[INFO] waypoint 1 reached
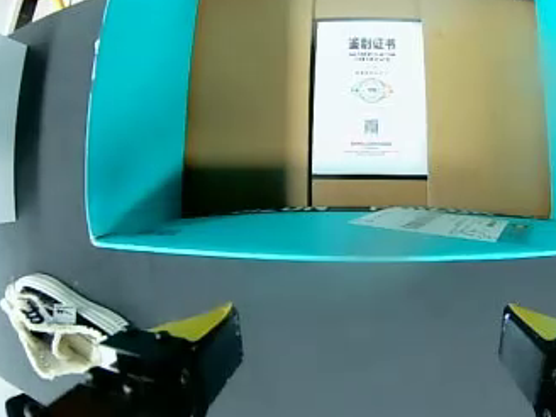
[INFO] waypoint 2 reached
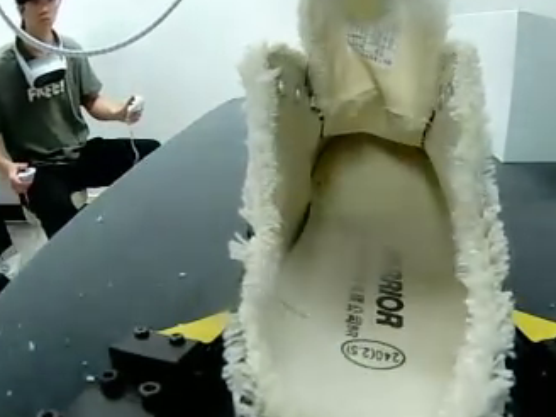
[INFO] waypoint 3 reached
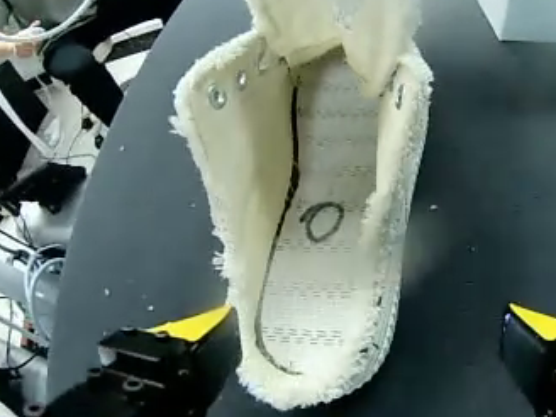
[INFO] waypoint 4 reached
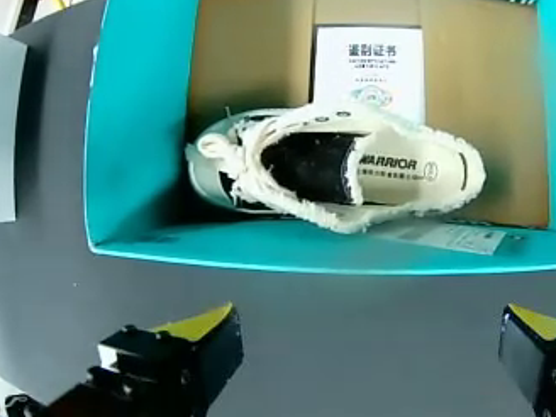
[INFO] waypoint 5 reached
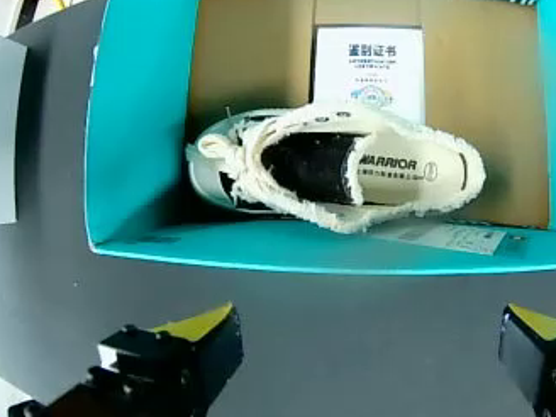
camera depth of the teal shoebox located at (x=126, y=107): 27.4 centimetres
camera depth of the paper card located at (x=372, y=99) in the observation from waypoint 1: 32.9 centimetres
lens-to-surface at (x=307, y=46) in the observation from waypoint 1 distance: 34.1 centimetres
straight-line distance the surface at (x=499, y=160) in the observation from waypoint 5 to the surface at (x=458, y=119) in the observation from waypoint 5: 5.8 centimetres
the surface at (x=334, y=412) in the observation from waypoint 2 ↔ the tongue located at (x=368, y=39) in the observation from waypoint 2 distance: 12.5 centimetres
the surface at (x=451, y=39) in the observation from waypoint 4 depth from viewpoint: 30.2 centimetres
